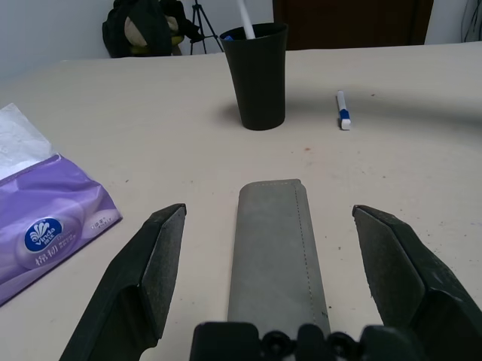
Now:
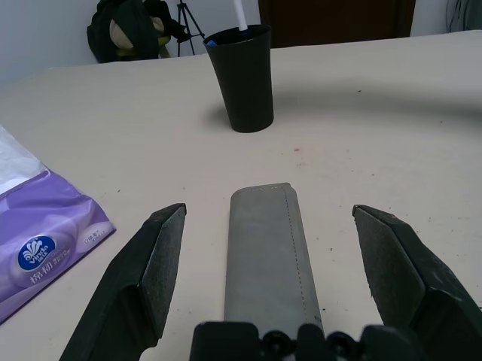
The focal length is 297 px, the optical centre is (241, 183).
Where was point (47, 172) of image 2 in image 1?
[58, 156]
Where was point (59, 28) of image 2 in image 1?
[75, 23]
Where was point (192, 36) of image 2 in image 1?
[205, 37]
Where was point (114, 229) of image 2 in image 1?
[120, 217]
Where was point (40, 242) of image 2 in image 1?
[47, 224]
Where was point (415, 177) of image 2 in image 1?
[427, 181]
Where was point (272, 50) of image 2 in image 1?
[287, 52]
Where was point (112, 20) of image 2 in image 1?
[128, 17]
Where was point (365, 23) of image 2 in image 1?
[379, 32]
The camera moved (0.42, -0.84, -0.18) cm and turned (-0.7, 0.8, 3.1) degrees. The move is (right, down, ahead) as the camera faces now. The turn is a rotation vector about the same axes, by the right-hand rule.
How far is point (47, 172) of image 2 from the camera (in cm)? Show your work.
Same point in image 1: (58, 156)
Lens distortion: small
With the camera's turn undone = (58, 156) rotated by (0.7, -0.8, -3.1) degrees = (51, 162)
Shift in y = 162 - 172 = -10 px
Pixels from centre = 162 - 183 = -21 px
Depth = (focal length * move down - pixels from centre * move ahead) / shift = (297 * (-0.84) - (-21) * (-0.18)) / (-10) = (-249.48 - 3.78) / (-10) = -253.26 / (-10) = 25.3 cm
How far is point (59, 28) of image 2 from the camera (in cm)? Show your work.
Same point in image 1: (75, 23)
Lens distortion: small
With the camera's turn undone = (75, 23) rotated by (0.7, -0.8, -3.1) degrees = (60, 26)
Shift in y = 26 - 28 = -2 px, too small to triangulate
Depth by eye: about 147.5 cm
